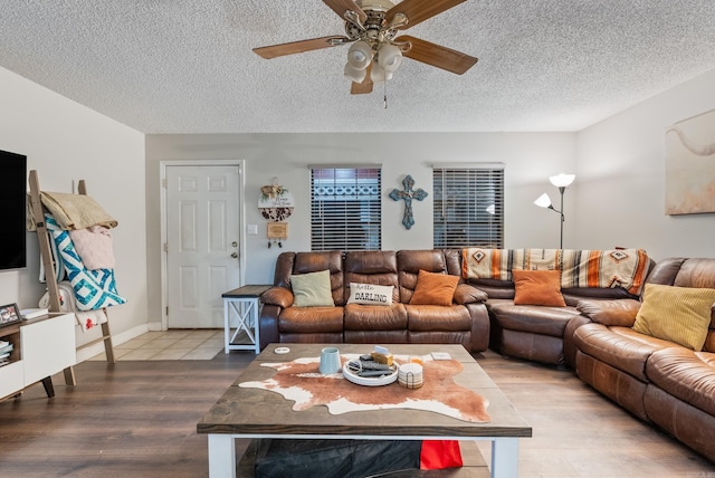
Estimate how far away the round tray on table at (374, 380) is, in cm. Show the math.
Edges: (341, 371), (397, 378)
Real size ≈ 27.1 cm
Apparent size = sqrt((397 - 341)^2 + (378 - 371)^2) = 56 px
Focal length ≈ 330 px
Distance = focal length * real size / apparent size = 330 * 27.1 / 56 = 159.7 cm
